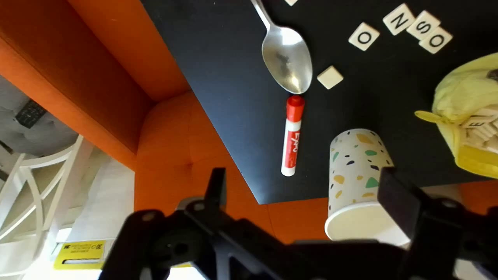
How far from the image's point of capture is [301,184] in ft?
1.36

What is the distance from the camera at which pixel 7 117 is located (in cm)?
97.2

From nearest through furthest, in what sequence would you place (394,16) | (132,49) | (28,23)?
(394,16) < (28,23) < (132,49)

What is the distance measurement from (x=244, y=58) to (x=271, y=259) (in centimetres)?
23.2

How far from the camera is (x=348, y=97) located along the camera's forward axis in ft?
0.99

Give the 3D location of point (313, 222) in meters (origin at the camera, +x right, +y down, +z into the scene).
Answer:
(0.130, 0.168, 0.598)

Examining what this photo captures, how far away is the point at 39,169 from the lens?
1.08m

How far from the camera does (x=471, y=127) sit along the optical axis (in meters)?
0.28

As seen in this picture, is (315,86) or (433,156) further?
(433,156)

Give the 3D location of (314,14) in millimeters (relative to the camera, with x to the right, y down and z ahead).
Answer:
(54, -109, 243)

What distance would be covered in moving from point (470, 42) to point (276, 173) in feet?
0.84

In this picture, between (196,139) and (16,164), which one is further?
(16,164)

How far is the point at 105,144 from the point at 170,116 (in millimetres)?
197

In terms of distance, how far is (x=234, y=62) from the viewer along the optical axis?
28.5 centimetres

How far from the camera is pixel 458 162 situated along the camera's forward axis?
29.4 cm

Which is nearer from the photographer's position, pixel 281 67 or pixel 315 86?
pixel 281 67

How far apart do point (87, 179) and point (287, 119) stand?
3.279 ft

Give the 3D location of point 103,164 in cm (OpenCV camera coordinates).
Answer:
(-55.4, 8.6, 107.3)

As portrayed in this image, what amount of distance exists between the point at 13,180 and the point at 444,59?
1.37 m

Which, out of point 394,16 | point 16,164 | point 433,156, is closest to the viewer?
point 394,16

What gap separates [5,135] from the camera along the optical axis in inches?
41.15

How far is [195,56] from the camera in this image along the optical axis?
28.6 cm

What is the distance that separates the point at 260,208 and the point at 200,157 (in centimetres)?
20.2
